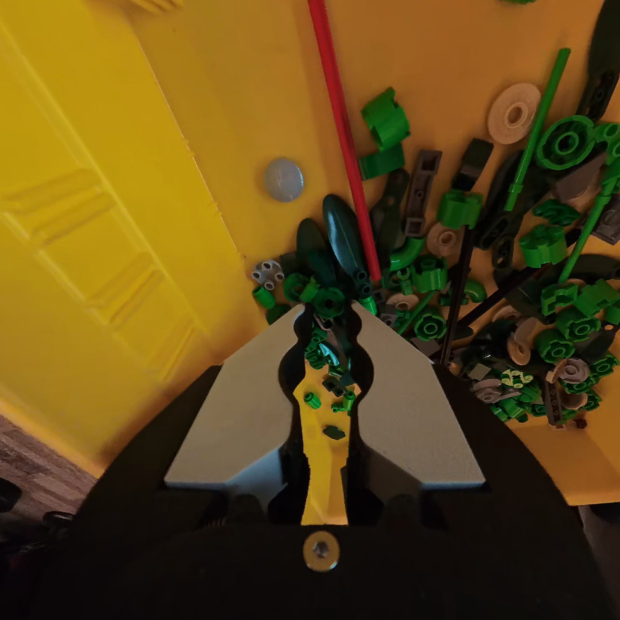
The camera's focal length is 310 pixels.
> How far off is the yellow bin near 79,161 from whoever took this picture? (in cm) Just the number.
8.4
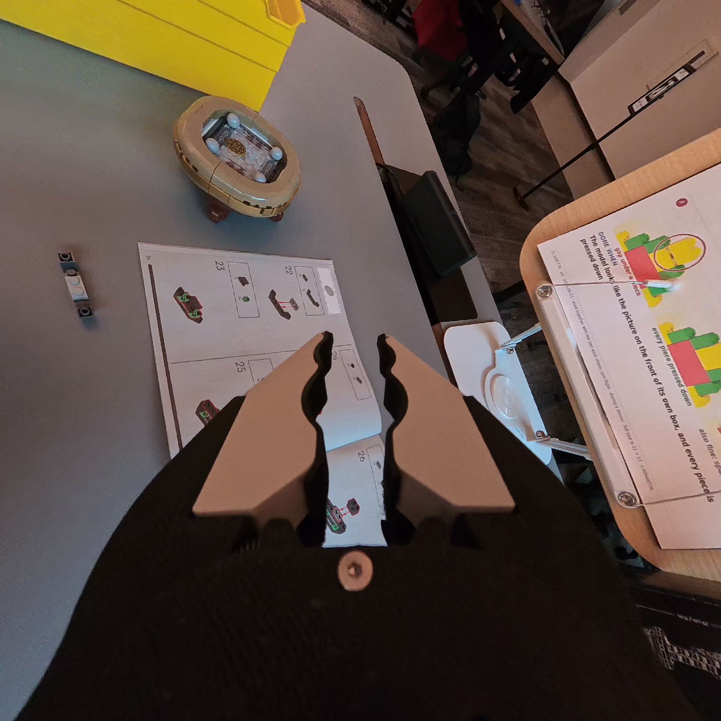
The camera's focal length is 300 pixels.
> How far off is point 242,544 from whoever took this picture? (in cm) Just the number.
6.0
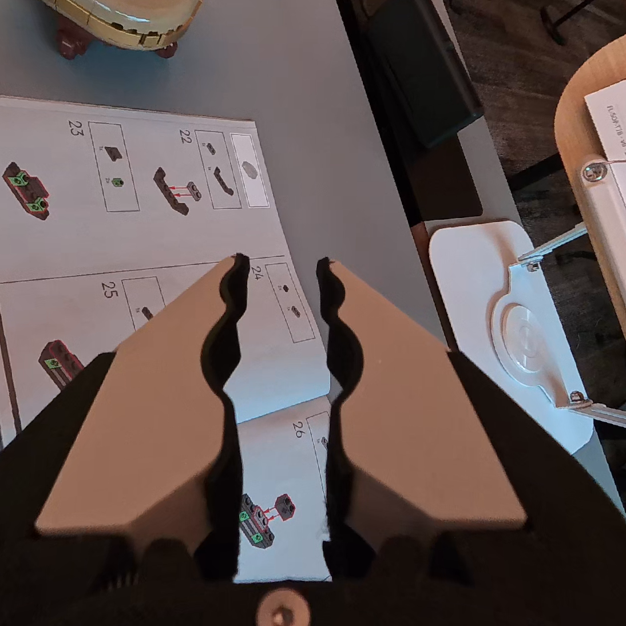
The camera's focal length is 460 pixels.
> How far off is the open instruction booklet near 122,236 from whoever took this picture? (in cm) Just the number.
24.6
